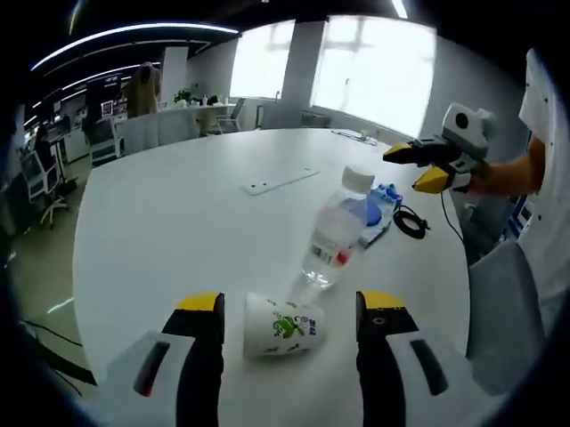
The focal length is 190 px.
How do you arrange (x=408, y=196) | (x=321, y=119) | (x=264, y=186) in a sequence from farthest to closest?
1. (x=321, y=119)
2. (x=408, y=196)
3. (x=264, y=186)

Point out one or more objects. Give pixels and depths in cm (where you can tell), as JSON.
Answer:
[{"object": "water bottle", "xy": [335, 238]}, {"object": "black cable", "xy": [410, 223]}, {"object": "blue packet", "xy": [378, 209], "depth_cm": 43.9}]

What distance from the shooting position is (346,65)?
2032 mm

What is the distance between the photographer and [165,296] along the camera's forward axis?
0.193 m

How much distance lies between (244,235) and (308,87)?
301.6cm

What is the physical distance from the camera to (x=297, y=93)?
268.2cm

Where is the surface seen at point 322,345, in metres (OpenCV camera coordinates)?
(0.039, 0.162, 0.182)

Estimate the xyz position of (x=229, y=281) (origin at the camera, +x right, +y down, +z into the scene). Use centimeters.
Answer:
(-8.6, 9.8, 24.2)

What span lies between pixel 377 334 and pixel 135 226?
0.410 meters

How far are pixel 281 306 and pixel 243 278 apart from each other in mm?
101

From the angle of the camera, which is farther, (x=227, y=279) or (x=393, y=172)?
(x=393, y=172)

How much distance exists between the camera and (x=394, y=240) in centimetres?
37.7

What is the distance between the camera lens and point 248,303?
158 mm

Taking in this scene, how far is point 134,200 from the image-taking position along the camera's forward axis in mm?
341

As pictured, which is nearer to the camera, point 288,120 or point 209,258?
point 209,258

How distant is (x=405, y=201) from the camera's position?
22.49 inches

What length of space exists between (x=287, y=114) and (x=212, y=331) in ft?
7.822

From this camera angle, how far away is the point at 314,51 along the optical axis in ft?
7.040
